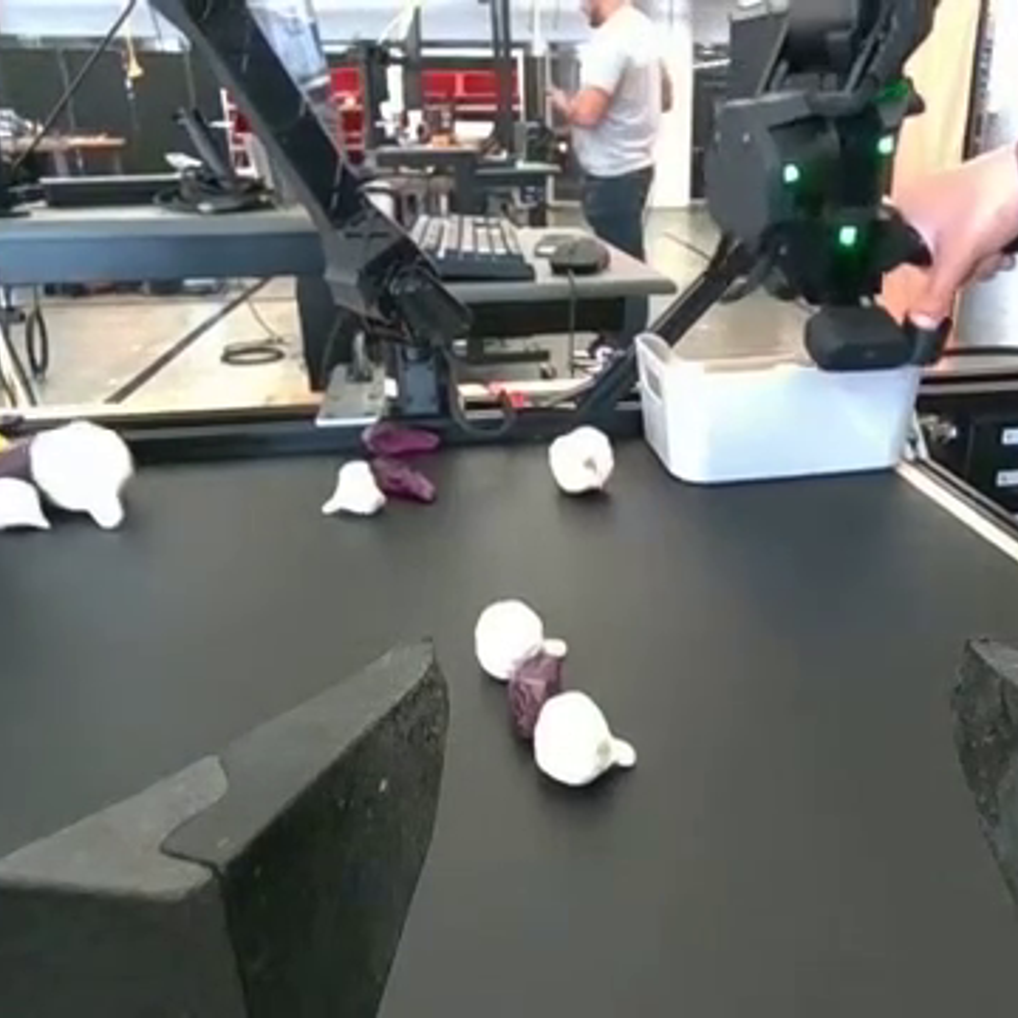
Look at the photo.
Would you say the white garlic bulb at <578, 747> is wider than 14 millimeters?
Yes.
